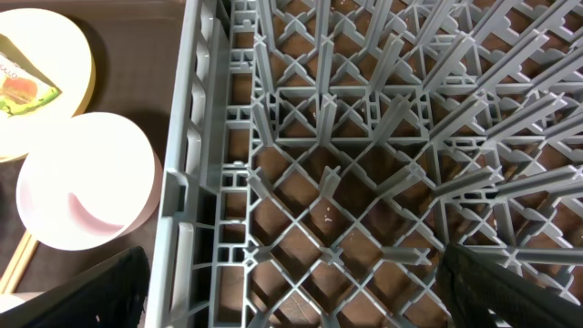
Operator: How much space is there between your fingertips and the yellow plate at (46, 35)?
Robot: Approximately 40.6 centimetres.
